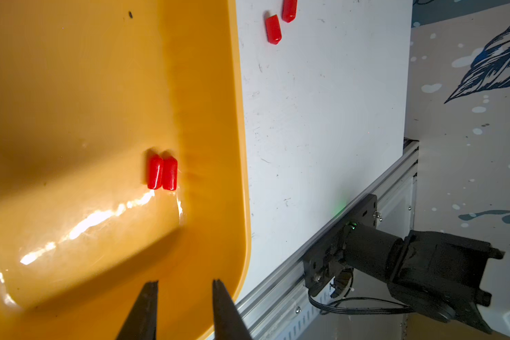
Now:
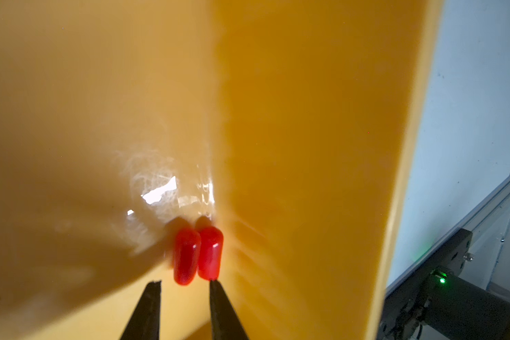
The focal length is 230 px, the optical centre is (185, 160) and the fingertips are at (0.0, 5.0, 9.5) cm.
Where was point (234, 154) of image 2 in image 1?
[180, 109]
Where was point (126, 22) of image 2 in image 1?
[116, 33]
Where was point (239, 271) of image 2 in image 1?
[190, 186]
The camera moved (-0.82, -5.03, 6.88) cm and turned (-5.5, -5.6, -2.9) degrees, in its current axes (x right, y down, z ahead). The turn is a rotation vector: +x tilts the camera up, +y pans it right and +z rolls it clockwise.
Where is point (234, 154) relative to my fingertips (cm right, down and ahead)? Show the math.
Match in image 1: (180, 109)
Lens distortion: small, but non-square pixels can throw off triangulation
Depth ≈ 9.5 cm
Right of the camera = (x − centre x) × depth ÷ focal length = (234 − 185) × 9.5 ÷ 230 = 2.0 cm
Down from the camera = (y − centre y) × depth ÷ focal length = (154 − 160) × 9.5 ÷ 230 = -0.2 cm
From the fingertips = (right, down, depth) − fingertips = (2.0, -0.2, 9.5) − (0.0, 5.0, 9.5) = (2.0, -5.2, 0.0) cm
Between the fingers? no
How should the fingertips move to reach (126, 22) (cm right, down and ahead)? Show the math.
Match in image 1: (116, 33)
Lens distortion: small, but non-square pixels can throw off triangulation
Depth ≈ 7.5 cm
Right of the camera ≈ -1.9 cm
Down from the camera ≈ -4.2 cm
From the fingertips = (right, down, depth) − fingertips = (-1.9, -4.2, 7.5) − (0.0, 5.0, 9.5) = (-1.9, -9.2, -2.0) cm
Between the fingers? no
